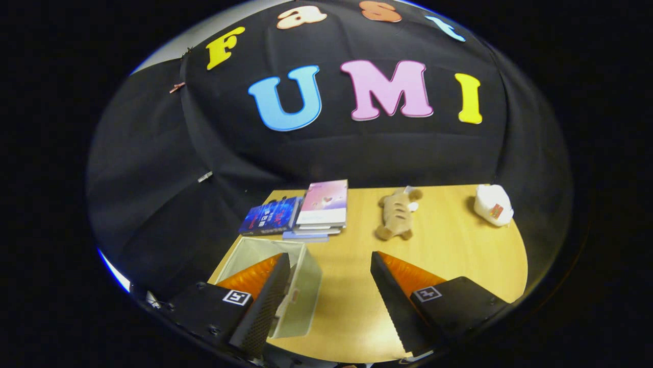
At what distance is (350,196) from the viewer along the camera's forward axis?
76.9 cm

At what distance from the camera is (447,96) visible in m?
0.477

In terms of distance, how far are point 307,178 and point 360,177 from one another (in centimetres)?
28.6

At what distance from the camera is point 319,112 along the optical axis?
65.0cm

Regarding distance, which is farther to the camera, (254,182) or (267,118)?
(254,182)

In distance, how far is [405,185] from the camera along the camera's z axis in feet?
2.603

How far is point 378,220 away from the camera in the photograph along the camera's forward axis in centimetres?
59.6

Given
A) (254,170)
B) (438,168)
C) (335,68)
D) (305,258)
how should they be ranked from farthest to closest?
(254,170) → (438,168) → (335,68) → (305,258)

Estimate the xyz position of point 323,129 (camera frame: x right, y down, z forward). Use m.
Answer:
(-0.034, -0.313, 0.698)

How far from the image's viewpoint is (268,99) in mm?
638

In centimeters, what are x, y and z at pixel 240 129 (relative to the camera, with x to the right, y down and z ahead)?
(-49.9, -38.7, 76.6)

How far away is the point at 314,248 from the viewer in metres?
0.543

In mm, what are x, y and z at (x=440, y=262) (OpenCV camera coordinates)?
(319, 242, 369)

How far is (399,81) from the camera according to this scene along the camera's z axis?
0.491 m

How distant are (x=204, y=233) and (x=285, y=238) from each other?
2.197 feet

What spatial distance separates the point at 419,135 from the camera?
62.4cm

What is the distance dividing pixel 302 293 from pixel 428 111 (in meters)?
0.833

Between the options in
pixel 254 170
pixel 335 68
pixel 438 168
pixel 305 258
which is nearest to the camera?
pixel 305 258

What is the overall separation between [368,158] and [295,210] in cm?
41.9

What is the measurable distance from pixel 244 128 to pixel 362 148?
2.088 ft

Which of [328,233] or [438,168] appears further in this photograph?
[438,168]

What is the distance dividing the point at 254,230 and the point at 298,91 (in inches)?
27.34
